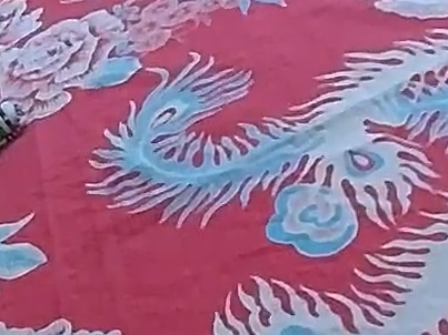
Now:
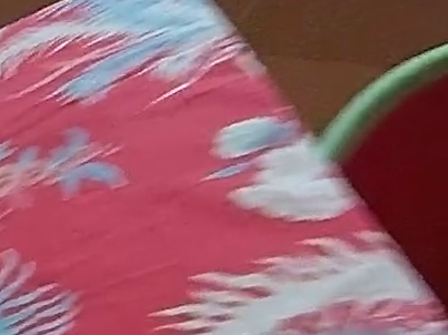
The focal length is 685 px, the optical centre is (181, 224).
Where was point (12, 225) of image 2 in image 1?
[196, 37]
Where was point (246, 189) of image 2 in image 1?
[384, 1]
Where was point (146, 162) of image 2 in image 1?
out of view
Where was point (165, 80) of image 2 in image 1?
out of view
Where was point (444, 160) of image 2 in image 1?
out of view
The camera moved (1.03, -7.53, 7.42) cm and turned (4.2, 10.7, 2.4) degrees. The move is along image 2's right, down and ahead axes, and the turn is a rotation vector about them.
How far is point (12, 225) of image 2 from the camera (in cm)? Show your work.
Same point in image 1: (196, 37)
Lens distortion: too large to triangulate
Estimated depth ~ 29.3 cm
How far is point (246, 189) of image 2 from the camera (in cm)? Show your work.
Same point in image 1: (384, 1)
Lens distortion: too large to triangulate
Estimated depth ~ 26.1 cm
